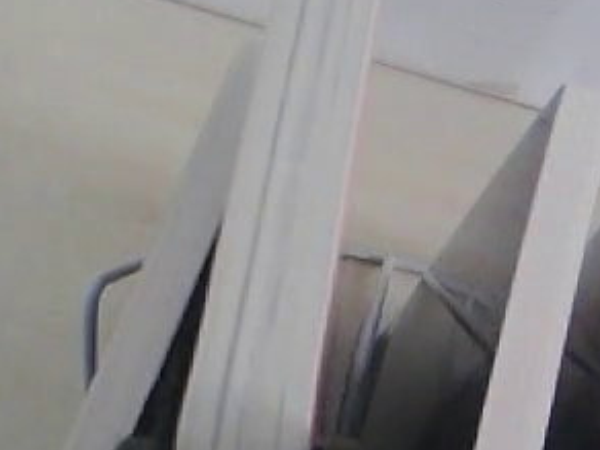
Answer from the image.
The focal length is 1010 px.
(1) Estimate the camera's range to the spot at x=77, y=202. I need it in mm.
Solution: Around 434 mm
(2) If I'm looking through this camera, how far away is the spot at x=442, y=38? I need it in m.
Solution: Around 0.437 m
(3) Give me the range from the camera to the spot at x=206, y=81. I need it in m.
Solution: Around 0.459 m
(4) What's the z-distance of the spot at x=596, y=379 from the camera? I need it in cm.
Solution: Around 21.4 cm
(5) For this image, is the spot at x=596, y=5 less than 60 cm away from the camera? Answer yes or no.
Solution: Yes
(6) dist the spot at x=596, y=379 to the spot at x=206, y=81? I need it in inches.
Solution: Around 11.2 in
